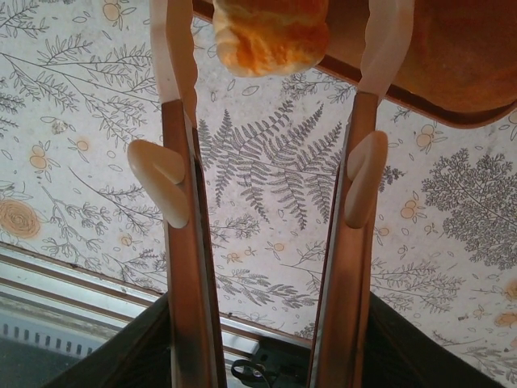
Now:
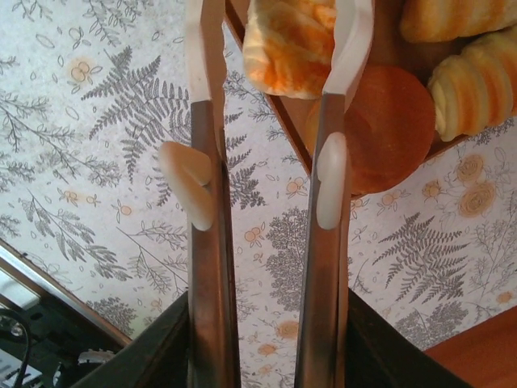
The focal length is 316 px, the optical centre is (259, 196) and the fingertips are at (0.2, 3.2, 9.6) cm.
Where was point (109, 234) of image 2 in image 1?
[278, 272]
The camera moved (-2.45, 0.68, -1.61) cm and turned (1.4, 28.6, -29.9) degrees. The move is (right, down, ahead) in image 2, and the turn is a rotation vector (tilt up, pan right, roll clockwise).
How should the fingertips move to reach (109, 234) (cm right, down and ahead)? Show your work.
Same point in image 1: (278, 272)
Lens distortion: small
With the camera's turn undone = (278, 272) rotated by (-1.4, -28.6, 29.9) degrees = (67, 245)
Disparity in x = 67 - 109 = -42 px
Pixels from centre = 67 - 259 = -192 px
Depth = (focal length · move right - pixels from centre · move ahead) / disparity = (316 · (-2.45) - (-192) · (-1.61)) / (-42) = (-774.2 - 309.12) / (-42) = -1083.32 / (-42) = 25.8 cm
Right of the camera = (x - centre x) · depth / focal length = (109 - 259) · 25.8 / 316 = -12.2 cm
Down from the camera = (y - centre y) · depth / focal length = (234 - 196) · 25.8 / 316 = 3.1 cm
Offset = (right, down, depth) - fingertips = (-12.2, 3.1, 25.8) - (0.2, 3.2, 9.6) = (-12.4, -0.1, 16.2) cm
Between the fingers? no
